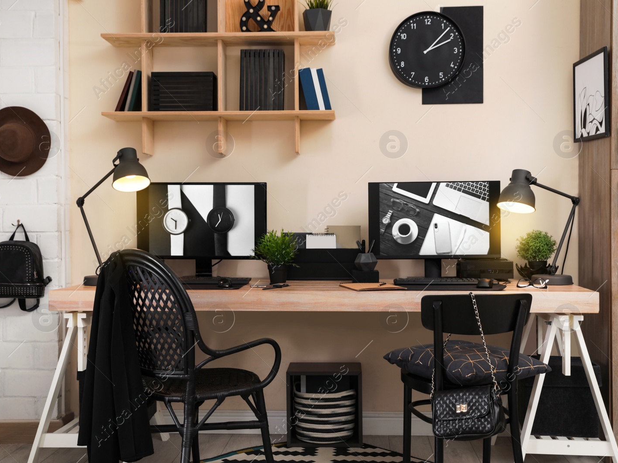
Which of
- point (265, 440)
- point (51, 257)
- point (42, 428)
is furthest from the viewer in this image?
point (51, 257)

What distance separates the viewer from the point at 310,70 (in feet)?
8.04

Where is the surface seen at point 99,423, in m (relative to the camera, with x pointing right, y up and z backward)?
(-0.65, -0.60, -1.54)

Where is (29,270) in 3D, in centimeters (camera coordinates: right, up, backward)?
(-136, -19, -241)

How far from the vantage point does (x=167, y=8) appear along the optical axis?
250 centimetres

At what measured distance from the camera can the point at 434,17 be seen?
2.52 m

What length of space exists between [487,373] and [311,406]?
970 mm

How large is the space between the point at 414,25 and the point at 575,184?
3.76 ft

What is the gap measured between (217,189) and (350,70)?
0.93m

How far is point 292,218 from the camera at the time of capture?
260 cm

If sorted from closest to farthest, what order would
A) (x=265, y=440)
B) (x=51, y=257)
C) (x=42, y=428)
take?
(x=265, y=440), (x=42, y=428), (x=51, y=257)

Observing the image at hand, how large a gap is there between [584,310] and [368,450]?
1.15 m

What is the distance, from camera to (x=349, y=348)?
2.58m

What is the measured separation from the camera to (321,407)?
2313mm

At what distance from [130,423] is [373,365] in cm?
137

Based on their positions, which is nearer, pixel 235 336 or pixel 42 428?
pixel 42 428

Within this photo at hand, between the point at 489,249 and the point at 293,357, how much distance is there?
113cm

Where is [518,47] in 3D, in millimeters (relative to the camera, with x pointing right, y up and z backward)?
(1069, 941, -2530)

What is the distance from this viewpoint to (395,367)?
8.45 feet

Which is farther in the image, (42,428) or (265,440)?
(42,428)

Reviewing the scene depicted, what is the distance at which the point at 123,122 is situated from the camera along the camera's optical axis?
8.58 feet

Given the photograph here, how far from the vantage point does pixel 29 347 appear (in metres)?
2.50

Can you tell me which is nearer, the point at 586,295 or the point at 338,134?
the point at 586,295
